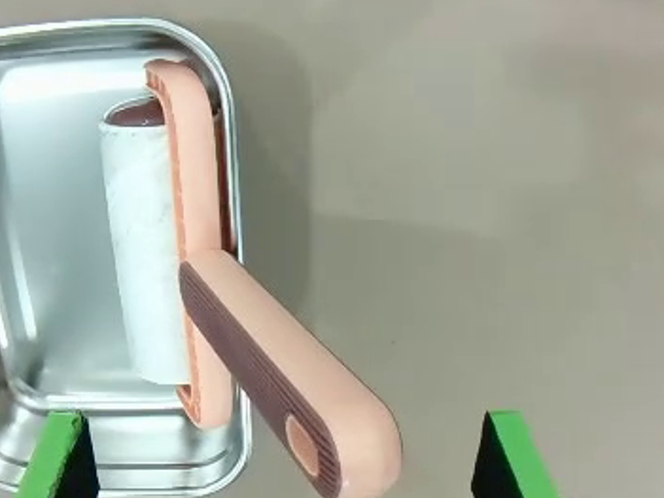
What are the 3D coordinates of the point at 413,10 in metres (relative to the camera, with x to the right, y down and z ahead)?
(0.033, -0.094, 0.258)

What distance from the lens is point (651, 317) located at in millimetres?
321

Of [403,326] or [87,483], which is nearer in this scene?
[87,483]

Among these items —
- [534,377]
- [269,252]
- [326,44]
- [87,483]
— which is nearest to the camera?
[87,483]

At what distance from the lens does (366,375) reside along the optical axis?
31.6cm

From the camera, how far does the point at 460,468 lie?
1.126ft

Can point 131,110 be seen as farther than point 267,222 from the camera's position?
No

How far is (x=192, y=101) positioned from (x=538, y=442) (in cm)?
25.1

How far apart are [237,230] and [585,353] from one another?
0.641ft

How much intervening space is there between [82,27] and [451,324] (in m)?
0.203

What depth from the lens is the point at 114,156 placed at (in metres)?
0.224

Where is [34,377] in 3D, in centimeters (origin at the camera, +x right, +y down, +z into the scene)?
(-13.9, 6.0, 29.6)

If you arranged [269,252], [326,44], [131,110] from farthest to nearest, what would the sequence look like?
[269,252]
[326,44]
[131,110]

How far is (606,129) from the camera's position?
0.283 m

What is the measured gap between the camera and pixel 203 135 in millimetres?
214

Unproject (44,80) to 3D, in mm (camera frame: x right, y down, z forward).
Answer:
(-114, -68, 251)

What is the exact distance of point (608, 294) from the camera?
1.028ft

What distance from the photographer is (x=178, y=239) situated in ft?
0.728

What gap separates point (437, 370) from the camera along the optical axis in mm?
319

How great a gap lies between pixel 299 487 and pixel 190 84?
0.718 feet

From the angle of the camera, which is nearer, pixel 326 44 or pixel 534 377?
pixel 326 44

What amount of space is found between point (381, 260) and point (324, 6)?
0.109 m

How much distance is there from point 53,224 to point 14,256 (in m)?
0.025
